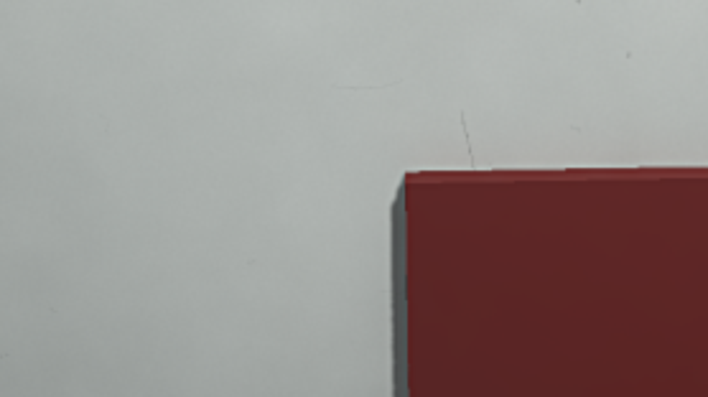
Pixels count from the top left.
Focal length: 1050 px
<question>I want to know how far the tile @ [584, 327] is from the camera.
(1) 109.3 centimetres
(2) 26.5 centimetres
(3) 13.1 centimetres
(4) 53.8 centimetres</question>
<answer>(2)</answer>
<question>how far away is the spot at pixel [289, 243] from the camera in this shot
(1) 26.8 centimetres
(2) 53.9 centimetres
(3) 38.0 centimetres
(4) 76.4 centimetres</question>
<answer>(1)</answer>
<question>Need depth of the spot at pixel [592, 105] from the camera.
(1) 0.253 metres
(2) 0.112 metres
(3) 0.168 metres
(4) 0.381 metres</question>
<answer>(1)</answer>
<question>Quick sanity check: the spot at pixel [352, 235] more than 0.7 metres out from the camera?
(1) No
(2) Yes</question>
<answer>(1)</answer>
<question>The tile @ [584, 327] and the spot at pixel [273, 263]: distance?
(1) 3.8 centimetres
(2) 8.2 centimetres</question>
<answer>(2)</answer>
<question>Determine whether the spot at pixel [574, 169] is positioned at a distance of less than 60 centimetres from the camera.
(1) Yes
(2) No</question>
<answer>(1)</answer>
